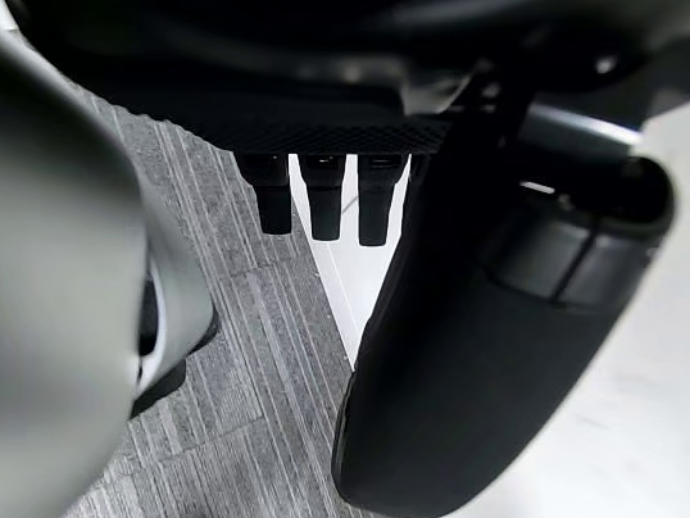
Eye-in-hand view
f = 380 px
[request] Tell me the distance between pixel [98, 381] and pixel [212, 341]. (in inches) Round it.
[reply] 20 in.
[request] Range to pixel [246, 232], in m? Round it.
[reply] 0.61 m.
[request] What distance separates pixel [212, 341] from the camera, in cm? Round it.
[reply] 57 cm.
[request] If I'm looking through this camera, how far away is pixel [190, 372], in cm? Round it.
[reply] 55 cm.
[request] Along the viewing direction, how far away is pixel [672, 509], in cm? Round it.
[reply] 18 cm.
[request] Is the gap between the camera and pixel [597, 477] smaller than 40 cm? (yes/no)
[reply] Yes.
